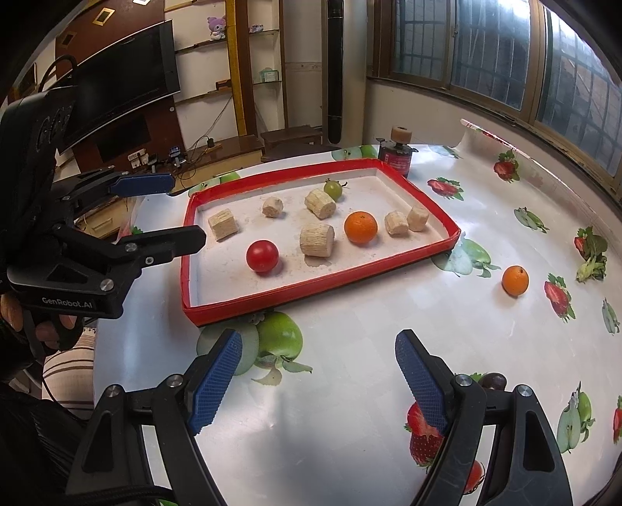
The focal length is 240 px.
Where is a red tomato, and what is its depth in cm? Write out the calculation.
Location: (262, 256)
Edge pixels: (252, 270), (273, 243)
Size in pixels = √((273 − 252)² + (270 − 243)²) = 34 px
Real size ≈ 3.3 cm
Depth = focal length × real size ÷ size in pixels = 240 × 3.3 ÷ 34 = 23.3 cm
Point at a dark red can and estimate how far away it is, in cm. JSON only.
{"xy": [397, 156], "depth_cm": 34.1}
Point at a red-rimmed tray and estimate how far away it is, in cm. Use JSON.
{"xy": [319, 288], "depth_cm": 20.7}
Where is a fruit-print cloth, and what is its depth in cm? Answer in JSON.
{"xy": [350, 350], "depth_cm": 18.4}
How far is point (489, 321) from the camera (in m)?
0.193
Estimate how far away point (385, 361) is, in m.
0.177
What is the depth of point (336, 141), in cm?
183.5
